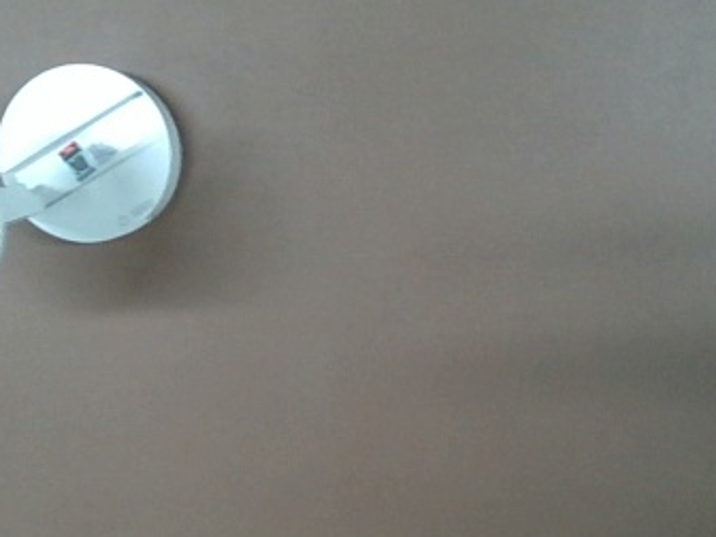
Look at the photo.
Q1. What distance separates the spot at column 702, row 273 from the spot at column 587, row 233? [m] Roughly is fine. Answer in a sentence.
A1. It comes to 0.09m.

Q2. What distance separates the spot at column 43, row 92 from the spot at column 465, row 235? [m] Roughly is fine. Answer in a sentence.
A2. It comes to 0.30m.

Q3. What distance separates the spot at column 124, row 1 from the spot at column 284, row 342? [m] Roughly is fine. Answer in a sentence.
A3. It comes to 0.26m.

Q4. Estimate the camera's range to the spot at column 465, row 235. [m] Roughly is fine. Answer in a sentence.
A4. The spot at column 465, row 235 sits about 0.59m away.

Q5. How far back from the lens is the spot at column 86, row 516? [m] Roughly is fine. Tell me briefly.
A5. Roughly 0.61m.

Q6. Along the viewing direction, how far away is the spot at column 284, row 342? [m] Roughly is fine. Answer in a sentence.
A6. It's about 0.59m away.

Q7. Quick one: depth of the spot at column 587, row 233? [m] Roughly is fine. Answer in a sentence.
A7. The spot at column 587, row 233 sits about 0.59m away.

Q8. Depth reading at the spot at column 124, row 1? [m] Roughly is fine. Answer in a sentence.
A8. I'd say 0.56m.

